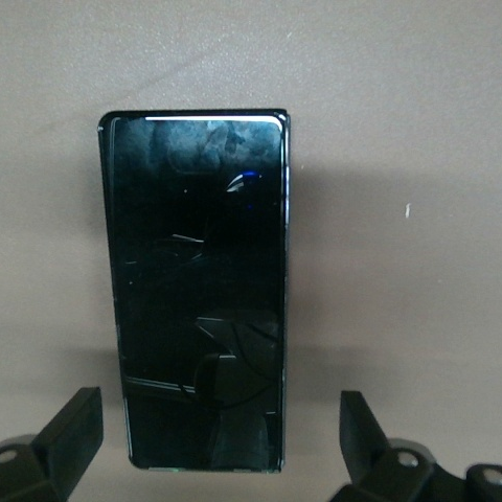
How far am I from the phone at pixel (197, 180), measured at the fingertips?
8.8 cm.
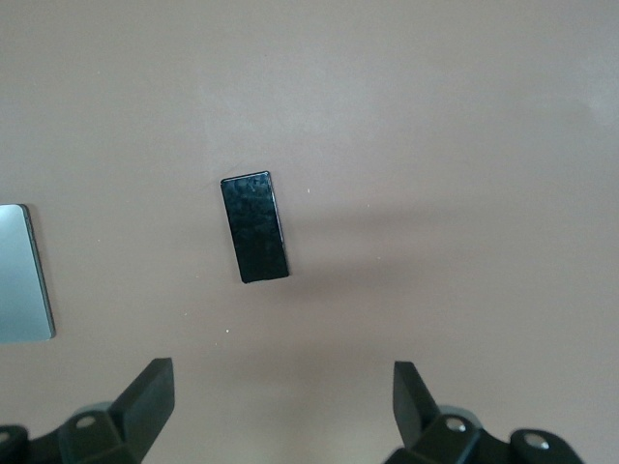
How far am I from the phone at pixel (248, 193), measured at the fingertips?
39.6 cm.
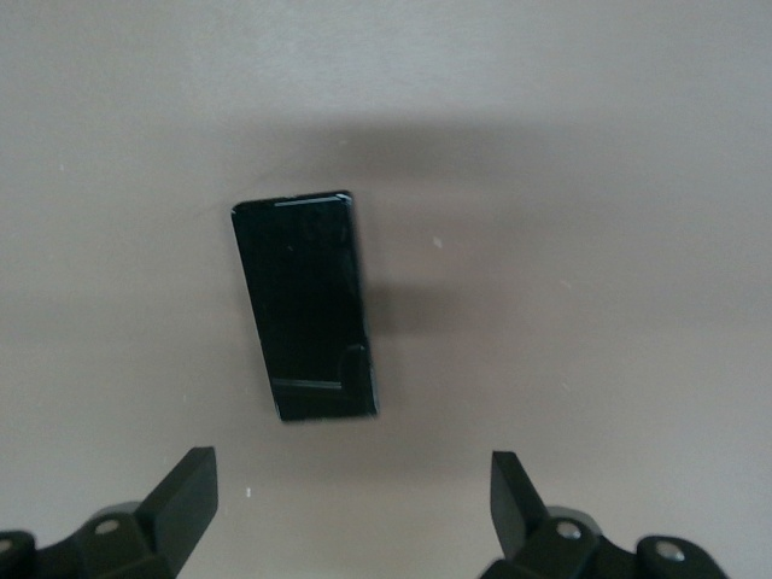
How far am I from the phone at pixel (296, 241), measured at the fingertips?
15.3 cm.
